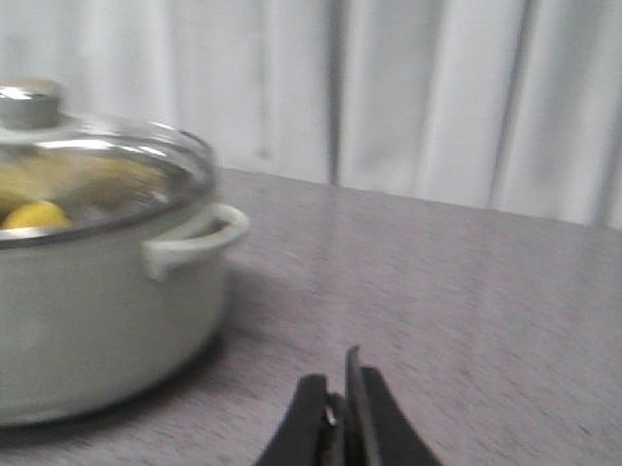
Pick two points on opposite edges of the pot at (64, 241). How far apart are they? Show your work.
True size ≈ 19.1 cm
Edge pixels: (74, 117), (74, 413)
Size in pixels = 413 − 117 = 296 px
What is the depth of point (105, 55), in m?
0.868
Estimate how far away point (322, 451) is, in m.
0.087
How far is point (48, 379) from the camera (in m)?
0.384
